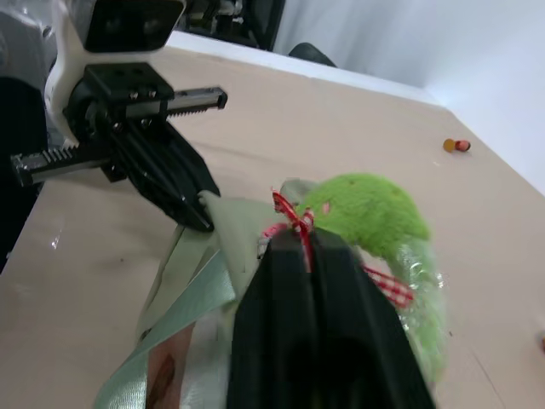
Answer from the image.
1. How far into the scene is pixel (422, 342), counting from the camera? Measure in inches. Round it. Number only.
4
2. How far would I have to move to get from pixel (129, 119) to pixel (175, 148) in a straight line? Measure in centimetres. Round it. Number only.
3
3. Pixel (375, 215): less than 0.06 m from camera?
No
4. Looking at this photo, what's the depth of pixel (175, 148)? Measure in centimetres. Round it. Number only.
17
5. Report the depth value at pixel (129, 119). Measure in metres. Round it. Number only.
0.17
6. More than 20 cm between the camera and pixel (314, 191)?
No
